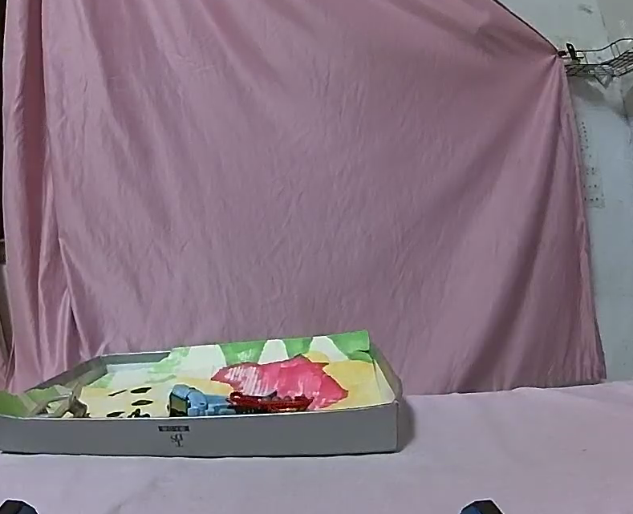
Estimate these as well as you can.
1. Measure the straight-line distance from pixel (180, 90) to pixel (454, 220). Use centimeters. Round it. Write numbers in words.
seventy-seven centimetres
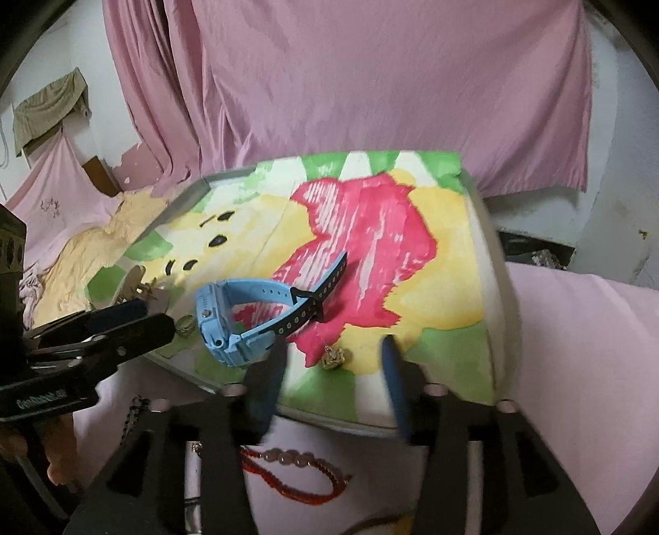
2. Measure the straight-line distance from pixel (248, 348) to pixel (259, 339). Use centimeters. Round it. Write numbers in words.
one centimetre
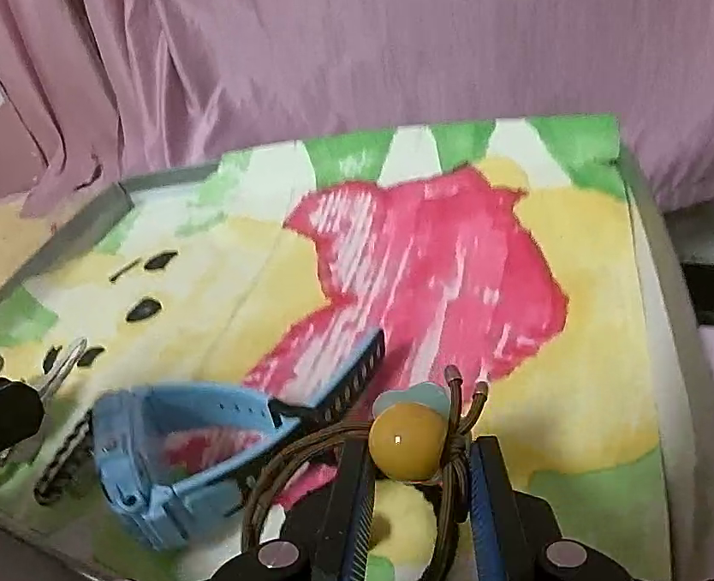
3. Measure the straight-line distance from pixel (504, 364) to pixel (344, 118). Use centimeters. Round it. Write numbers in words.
seventy-seven centimetres
